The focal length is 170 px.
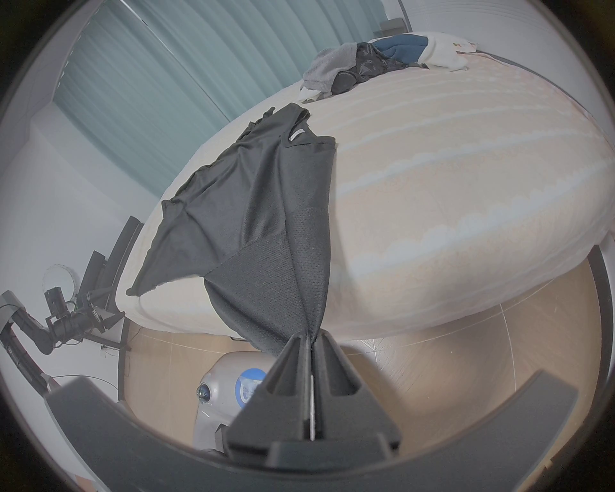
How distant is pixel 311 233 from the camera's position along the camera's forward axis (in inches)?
5.06

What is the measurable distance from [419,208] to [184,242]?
1.083 feet

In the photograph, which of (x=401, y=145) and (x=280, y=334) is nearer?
(x=280, y=334)

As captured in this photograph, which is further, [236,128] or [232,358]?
[236,128]

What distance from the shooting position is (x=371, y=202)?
132mm

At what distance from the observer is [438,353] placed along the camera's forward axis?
0.329 m

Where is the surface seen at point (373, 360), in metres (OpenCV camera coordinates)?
(0.186, 0.323, 0.392)

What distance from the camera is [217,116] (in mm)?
1207

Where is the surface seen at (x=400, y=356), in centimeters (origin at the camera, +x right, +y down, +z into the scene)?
(25.7, 30.5, 36.7)

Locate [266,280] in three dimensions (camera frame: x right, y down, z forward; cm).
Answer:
(-3.5, 2.9, 13.8)

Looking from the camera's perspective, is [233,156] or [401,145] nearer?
[401,145]

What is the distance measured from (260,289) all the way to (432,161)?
0.196 m

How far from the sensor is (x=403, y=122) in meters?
0.167

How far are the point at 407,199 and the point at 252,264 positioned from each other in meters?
0.149

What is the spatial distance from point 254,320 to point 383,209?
5.51 inches

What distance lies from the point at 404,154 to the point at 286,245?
14.8cm

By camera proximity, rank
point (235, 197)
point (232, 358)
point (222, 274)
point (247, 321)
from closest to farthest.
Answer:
point (247, 321) < point (222, 274) < point (235, 197) < point (232, 358)

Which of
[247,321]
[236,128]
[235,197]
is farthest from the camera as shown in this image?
[236,128]

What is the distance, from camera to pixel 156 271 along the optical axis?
263mm

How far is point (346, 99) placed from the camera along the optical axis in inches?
11.11

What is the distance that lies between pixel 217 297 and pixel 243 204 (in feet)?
0.420

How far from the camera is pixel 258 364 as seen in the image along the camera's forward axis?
271mm

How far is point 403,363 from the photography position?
1.161ft
